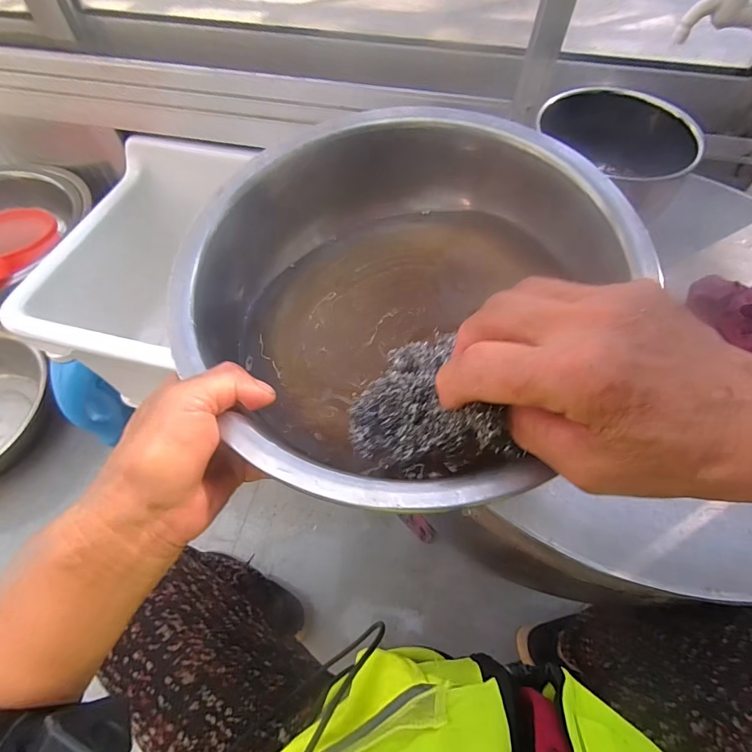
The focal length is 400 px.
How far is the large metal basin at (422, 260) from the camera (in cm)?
28.3
